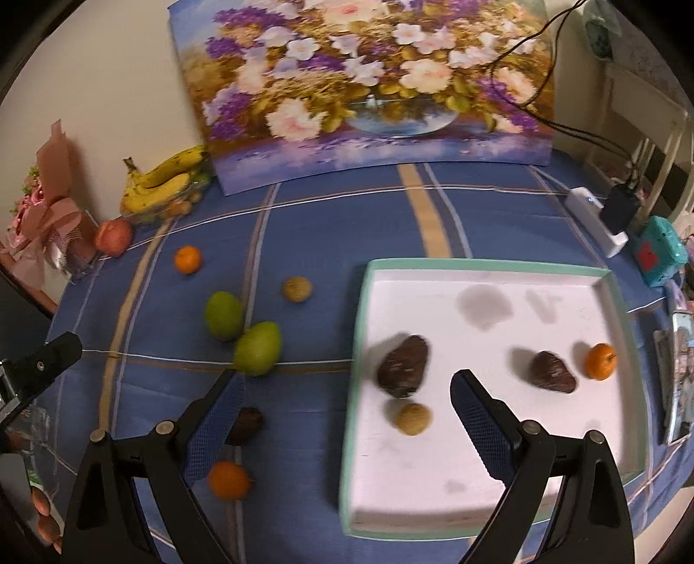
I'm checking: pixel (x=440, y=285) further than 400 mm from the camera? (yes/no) no
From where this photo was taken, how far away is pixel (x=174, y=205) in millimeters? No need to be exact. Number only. 388
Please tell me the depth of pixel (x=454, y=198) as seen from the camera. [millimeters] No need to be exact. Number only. 309
